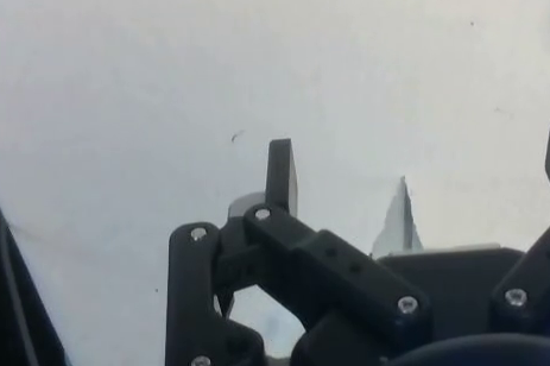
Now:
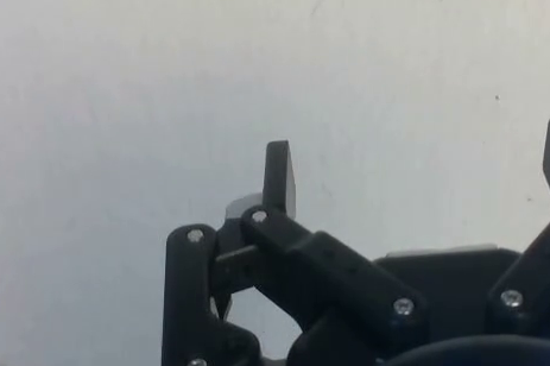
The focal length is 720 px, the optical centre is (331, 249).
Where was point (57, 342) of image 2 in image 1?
[75, 214]
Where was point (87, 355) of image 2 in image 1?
[102, 226]
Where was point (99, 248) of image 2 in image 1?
[112, 137]
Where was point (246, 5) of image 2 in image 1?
out of view
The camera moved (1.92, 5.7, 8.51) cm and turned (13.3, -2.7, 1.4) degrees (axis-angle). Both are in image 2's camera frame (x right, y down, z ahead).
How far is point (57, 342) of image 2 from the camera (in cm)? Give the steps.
Same point in image 1: (75, 214)
Lens distortion: small
Without the rotation = (75, 214) rotated by (-13.3, 2.7, -1.4) degrees = (110, 388)
Shift in x = 110 - 57 = 53 px
Pixels from centre = 110 - 331 = -221 px
Depth = (focal length × move right - pixels from centre × move ahead) / shift = (720 × 1.92 - (-221) × 8.51) / 53 = (1382.4 - (-1880.71)) / 53 = 3263.11 / 53 = 61.6 cm
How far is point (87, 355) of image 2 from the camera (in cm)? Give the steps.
Same point in image 1: (102, 226)
Lens distortion: small
Without the rotation = (102, 226) rotated by (-13.3, 2.7, -1.4) degrees = (136, 400)
Shift in x = 136 - 87 = 49 px
Pixels from centre = 136 - 331 = -195 px
Depth = (focal length × move right - pixels from centre × move ahead) / shift = (720 × 1.92 - (-195) × 8.51) / 49 = (1382.4 - (-1659.45)) / 49 = 3041.85 / 49 = 62.1 cm
